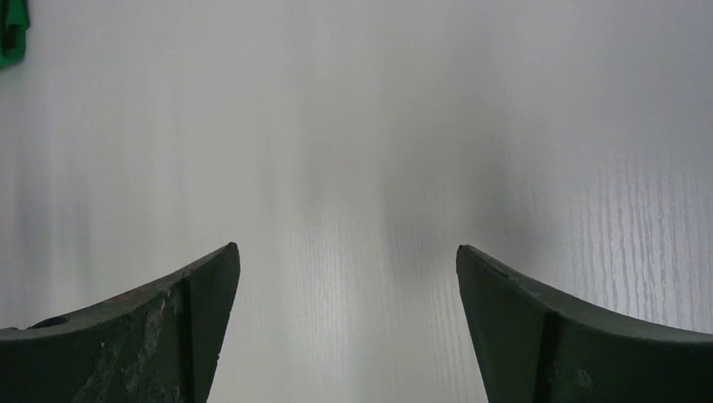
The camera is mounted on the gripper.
Question: The spot at (666, 377) is how far from the camera, in cm? Round it.
Answer: 5

Question: Please determine whether the spot at (293, 159) is closer to the camera than the spot at (412, 125). (yes/no)
Answer: no

Question: Identify whichever of the spot at (147, 45) and the spot at (289, 255) lies farther from the camera.
Answer: spot at (147, 45)

